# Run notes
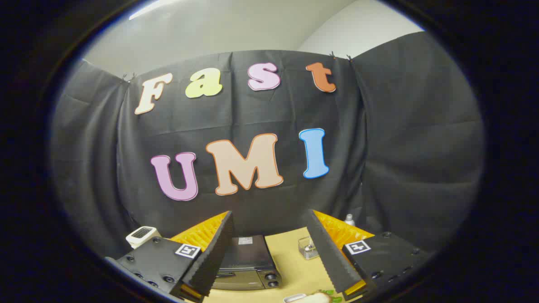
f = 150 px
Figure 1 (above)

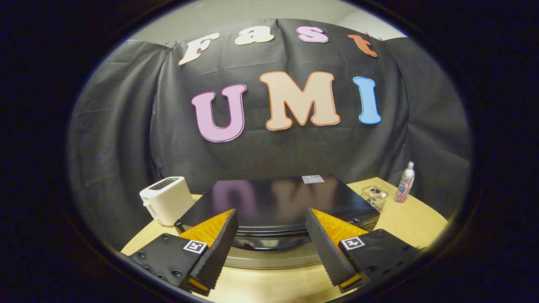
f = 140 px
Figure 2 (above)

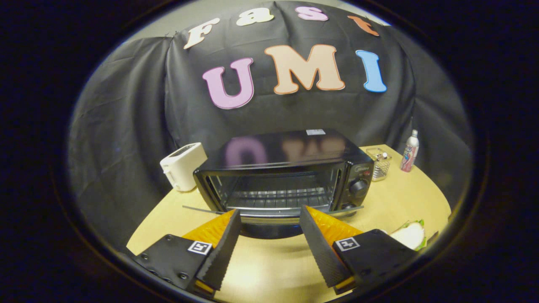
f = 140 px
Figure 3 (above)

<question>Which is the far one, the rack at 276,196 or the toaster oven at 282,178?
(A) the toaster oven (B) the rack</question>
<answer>(A)</answer>
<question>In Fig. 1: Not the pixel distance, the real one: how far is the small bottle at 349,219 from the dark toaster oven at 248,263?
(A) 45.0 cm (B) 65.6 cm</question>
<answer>(A)</answer>
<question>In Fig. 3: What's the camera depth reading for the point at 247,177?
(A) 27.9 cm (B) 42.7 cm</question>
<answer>(B)</answer>
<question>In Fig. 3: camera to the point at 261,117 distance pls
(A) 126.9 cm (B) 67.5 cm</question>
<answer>(B)</answer>
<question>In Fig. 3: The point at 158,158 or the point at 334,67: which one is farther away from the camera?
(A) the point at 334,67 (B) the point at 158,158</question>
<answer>(B)</answer>
